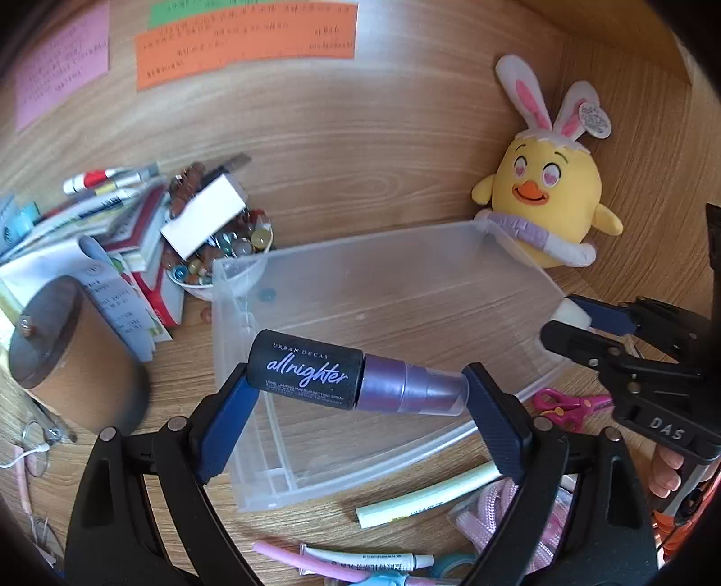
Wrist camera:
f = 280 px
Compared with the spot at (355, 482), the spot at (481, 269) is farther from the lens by 19cm.
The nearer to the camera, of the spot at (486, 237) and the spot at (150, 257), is the spot at (150, 257).
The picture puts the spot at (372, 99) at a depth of 23cm.
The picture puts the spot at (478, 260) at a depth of 28cm.
